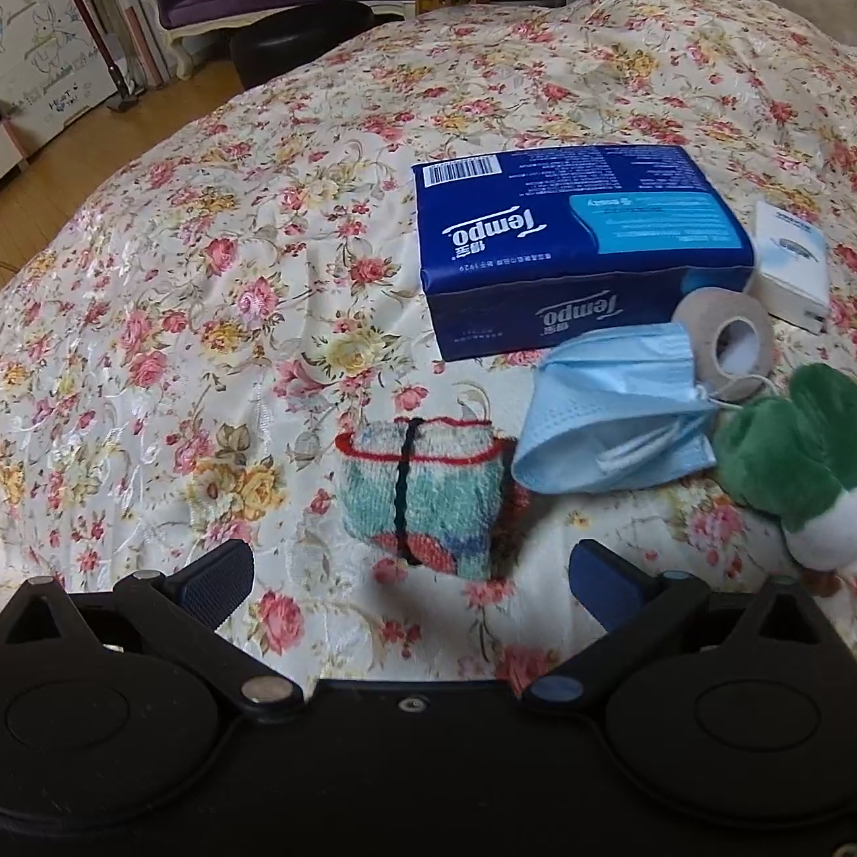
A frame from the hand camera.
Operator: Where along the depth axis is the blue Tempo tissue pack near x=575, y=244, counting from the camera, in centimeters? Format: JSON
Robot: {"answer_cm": 18.1}
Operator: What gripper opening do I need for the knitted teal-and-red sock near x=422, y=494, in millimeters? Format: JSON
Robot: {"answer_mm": 58}
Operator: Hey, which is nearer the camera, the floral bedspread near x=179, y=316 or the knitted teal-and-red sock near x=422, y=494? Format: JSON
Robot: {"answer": "knitted teal-and-red sock"}
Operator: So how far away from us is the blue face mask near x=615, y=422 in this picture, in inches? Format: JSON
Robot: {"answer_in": 5.9}
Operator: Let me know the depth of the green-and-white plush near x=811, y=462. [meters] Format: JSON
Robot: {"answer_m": 0.131}
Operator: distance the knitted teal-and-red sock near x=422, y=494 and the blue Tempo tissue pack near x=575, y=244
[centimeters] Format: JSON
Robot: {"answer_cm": 11.6}
